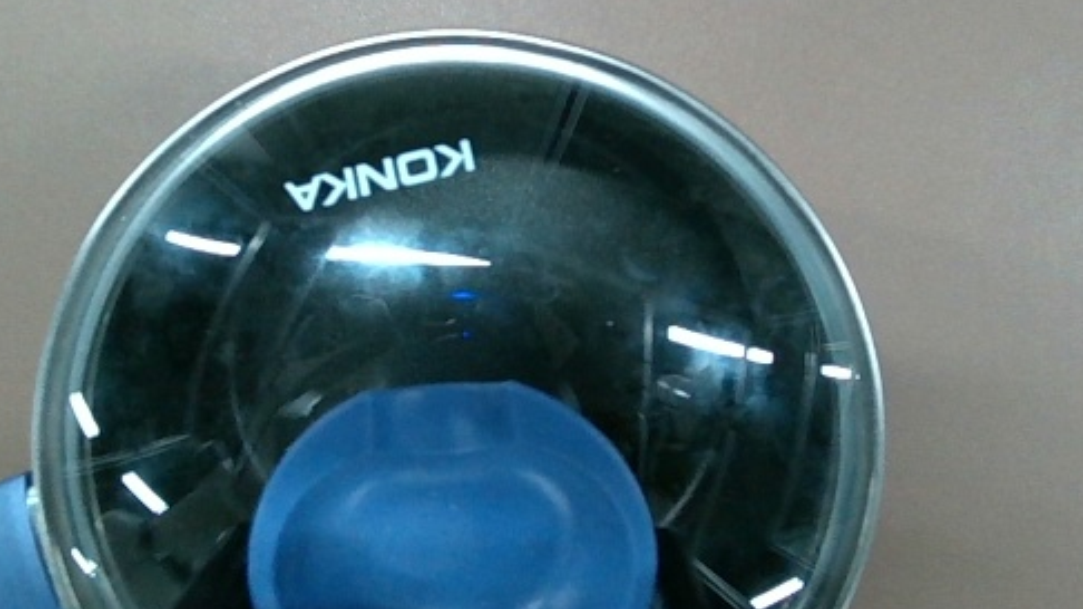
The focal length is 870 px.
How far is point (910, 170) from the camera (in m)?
0.259
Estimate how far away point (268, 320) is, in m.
0.182
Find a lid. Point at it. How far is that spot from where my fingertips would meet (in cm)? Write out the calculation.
Where the fingertips would meet: at (451, 561), depth ≈ 16.4 cm
Lid: at (433, 208), depth ≈ 17.9 cm
Ahead = object depth - fingertip depth = 17.9 - 16.4 = 1.5 cm
Right of the fingertips ≈ -0.5 cm
Down from the fingertips ≈ -6.8 cm
Distance = √(ahead² + right² + down²) = √(1.5² + (-0.5)² + (-6.8)²) = 7.0 cm
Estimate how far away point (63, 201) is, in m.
0.257
